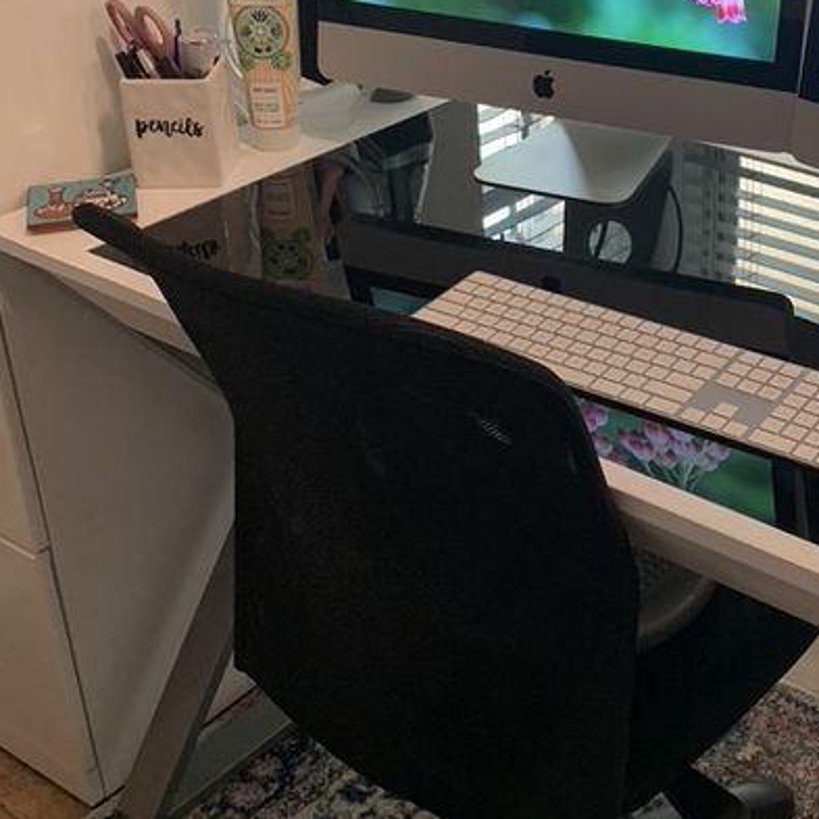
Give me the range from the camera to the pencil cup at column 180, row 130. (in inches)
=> approx. 86.1 in
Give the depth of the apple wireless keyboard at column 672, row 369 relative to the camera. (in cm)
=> approx. 187.0 cm
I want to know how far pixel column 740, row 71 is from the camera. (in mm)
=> approx. 2138 mm
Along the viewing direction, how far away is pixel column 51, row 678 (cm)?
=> approx. 235.3 cm
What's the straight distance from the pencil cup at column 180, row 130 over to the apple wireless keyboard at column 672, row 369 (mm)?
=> approx. 616 mm
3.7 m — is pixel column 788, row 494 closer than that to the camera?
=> yes
